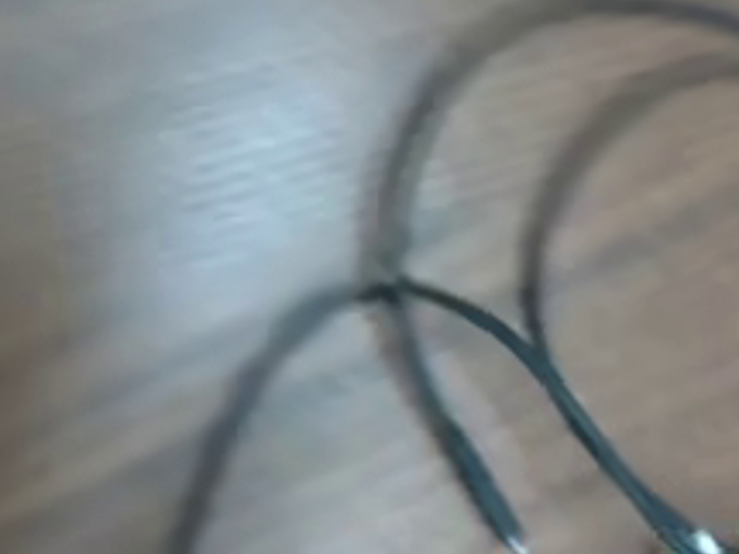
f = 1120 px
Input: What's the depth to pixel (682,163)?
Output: approximately 32.6cm
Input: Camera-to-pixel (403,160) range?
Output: approximately 30.8cm
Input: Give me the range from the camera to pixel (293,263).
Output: approximately 30.0cm
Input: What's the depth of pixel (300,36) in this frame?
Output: approximately 30.2cm
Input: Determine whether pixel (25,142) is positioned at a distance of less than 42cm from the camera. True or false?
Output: true
